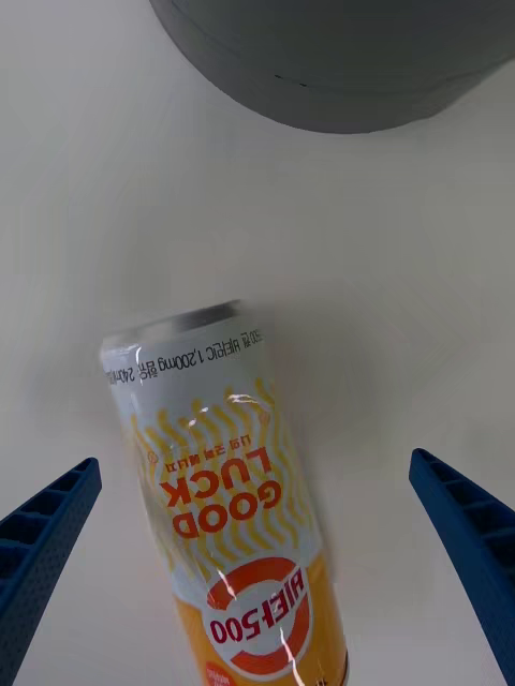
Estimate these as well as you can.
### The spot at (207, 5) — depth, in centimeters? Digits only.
11.0

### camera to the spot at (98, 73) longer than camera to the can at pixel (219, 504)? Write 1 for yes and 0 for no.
1

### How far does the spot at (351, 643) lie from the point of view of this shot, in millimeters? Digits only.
180

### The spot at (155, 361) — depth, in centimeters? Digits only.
11.6

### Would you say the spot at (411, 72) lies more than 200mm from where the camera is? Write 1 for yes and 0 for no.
0

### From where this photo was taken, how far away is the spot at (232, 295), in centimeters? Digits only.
16.6

